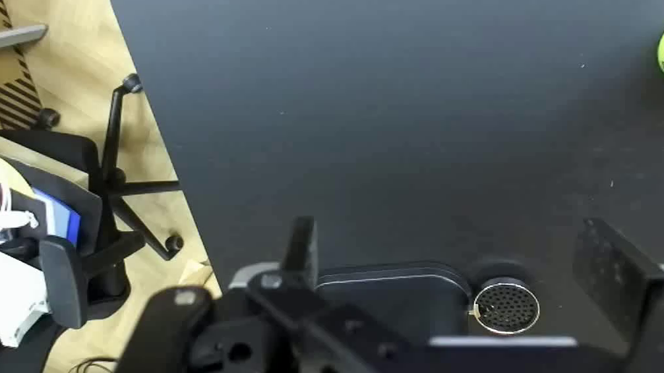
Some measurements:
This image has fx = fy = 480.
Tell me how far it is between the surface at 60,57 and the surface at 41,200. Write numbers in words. Seventy-four centimetres
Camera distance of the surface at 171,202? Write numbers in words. One hundred eighty-two centimetres
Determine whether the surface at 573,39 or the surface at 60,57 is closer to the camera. The surface at 573,39
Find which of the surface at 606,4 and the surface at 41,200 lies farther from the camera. The surface at 41,200
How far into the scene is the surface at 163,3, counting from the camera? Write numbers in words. Sixty-three centimetres
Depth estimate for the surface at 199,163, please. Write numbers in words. Seventy-four centimetres
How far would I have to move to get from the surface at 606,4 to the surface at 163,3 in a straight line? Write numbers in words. Fifty-three centimetres
